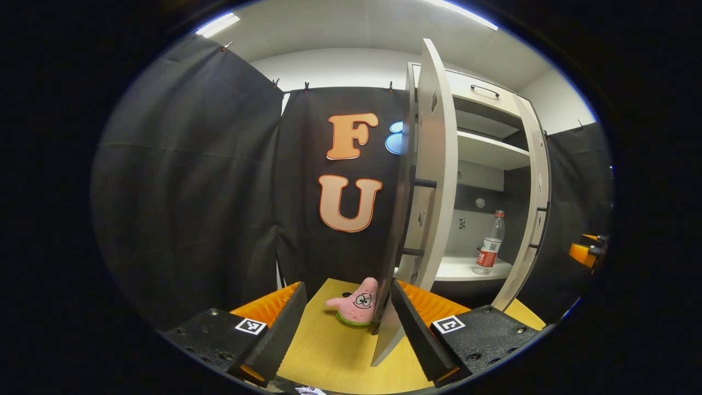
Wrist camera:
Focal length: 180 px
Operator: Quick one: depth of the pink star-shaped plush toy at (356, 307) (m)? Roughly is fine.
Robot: approx. 0.52 m
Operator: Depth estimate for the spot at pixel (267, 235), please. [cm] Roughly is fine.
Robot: approx. 87 cm
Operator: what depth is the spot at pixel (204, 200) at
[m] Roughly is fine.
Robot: approx. 0.51 m
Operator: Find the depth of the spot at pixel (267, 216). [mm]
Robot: approx. 886 mm
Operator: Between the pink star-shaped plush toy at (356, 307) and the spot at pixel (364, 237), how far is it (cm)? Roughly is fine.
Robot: approx. 43 cm
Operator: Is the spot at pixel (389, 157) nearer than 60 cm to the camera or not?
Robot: nope
